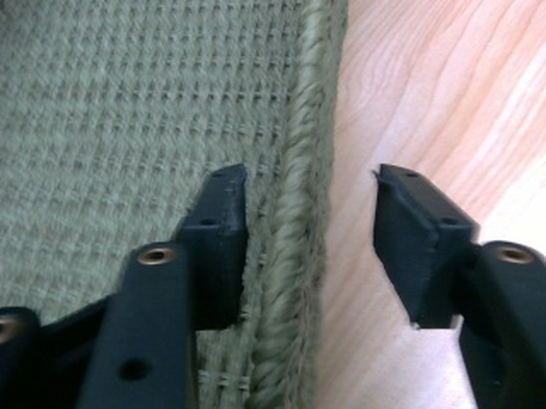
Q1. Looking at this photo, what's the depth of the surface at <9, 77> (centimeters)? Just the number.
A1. 26.0

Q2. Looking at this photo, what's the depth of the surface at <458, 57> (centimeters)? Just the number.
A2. 21.7

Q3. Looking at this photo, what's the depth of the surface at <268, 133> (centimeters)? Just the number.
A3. 21.0

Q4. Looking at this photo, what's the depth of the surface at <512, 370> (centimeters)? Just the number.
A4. 5.6

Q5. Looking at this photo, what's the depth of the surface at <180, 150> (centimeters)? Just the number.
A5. 21.6

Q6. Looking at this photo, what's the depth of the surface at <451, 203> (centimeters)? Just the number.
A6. 8.5

